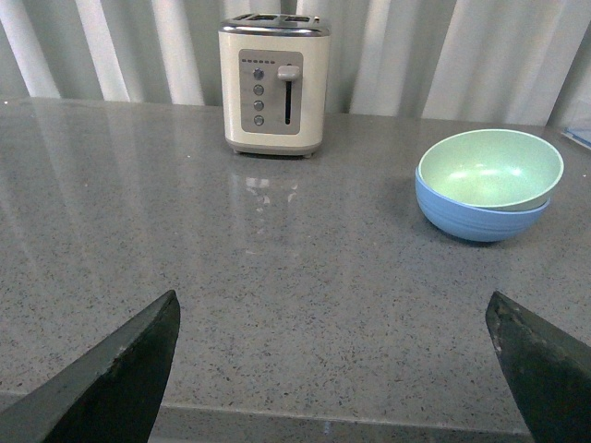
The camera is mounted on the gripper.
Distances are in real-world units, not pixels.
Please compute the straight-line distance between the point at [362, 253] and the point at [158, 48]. The 3D distance between the point at [362, 253] and the point at [158, 48] comes to 67.1 cm.
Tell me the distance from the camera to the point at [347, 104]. The camera is separated from the point at [347, 104] by 79.5 cm.
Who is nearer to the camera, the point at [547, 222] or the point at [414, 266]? Of the point at [547, 222] and the point at [414, 266], the shallower in depth is the point at [414, 266].
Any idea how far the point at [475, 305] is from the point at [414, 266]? distance from the point at [475, 305] to the point at [414, 266] is roughly 6.5 cm
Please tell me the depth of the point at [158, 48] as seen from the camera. The z-distance from the camera to the point at [158, 48] is 77.2 cm.
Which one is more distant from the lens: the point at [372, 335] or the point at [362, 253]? Measured from the camera, the farther of the point at [372, 335] and the point at [362, 253] is the point at [362, 253].
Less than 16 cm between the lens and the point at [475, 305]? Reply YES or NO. NO
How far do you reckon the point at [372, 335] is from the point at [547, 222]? The distance from the point at [372, 335] to the point at [547, 222] is 29.6 cm.
